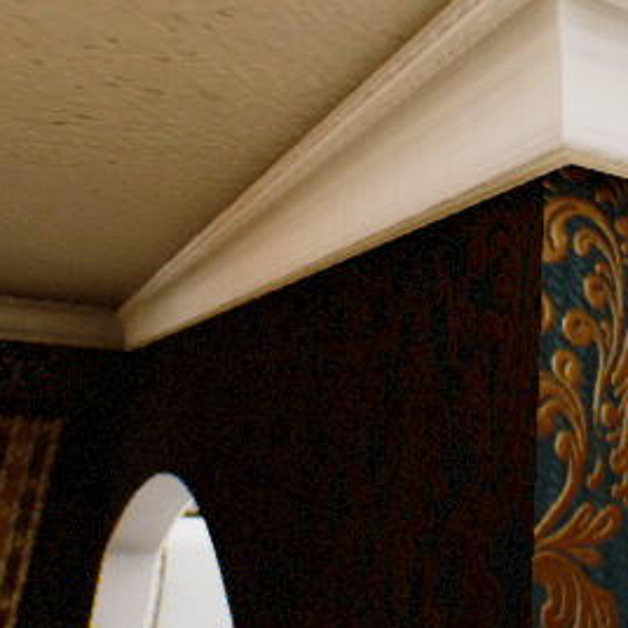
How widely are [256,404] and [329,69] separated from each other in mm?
1001

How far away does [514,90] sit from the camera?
2.74 ft

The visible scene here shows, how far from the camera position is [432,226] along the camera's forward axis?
1132mm

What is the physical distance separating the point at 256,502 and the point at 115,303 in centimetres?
276

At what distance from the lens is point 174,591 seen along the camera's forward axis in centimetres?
442

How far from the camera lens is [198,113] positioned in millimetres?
1393

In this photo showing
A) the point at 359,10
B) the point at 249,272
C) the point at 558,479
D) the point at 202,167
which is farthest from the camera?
the point at 249,272

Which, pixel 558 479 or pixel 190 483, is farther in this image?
pixel 190 483

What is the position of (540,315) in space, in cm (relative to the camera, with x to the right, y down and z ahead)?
(26, 0, 83)

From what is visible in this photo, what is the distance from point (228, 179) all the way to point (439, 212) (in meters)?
0.82

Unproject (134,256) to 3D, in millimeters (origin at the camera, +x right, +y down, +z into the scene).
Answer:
(-618, -235, 2913)

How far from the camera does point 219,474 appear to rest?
217 cm

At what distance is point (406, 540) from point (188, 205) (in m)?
1.24

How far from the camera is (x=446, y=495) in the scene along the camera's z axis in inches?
39.0

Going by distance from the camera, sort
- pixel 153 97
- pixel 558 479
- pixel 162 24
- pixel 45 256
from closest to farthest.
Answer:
pixel 558 479 < pixel 162 24 < pixel 153 97 < pixel 45 256

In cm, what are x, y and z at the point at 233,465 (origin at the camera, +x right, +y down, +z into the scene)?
(-18, 35, 205)

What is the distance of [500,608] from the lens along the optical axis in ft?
2.79

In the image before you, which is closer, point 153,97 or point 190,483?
point 153,97

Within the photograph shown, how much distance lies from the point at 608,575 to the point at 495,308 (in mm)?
315

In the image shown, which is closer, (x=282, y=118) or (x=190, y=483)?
(x=282, y=118)

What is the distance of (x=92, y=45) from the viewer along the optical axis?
46.0 inches

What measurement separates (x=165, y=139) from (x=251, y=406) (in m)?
0.71

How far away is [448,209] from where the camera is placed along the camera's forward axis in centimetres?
105
